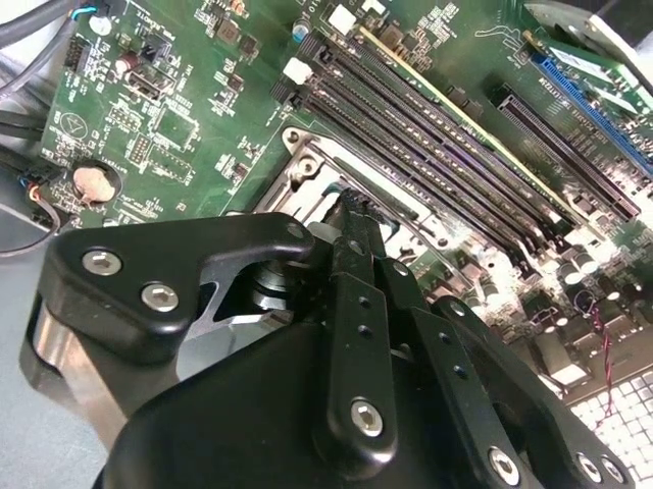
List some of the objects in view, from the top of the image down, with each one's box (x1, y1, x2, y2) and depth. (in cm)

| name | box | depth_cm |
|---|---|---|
| green computer motherboard | [42, 0, 653, 340] | 17.9 |
| green expansion card | [42, 0, 653, 341] | 20.6 |
| blue expansion slot | [532, 53, 653, 175] | 15.0 |
| black RAM slot | [319, 83, 542, 254] | 17.8 |
| black RAM slot | [494, 87, 641, 222] | 15.9 |
| perforated metal panel | [571, 369, 653, 488] | 20.1 |

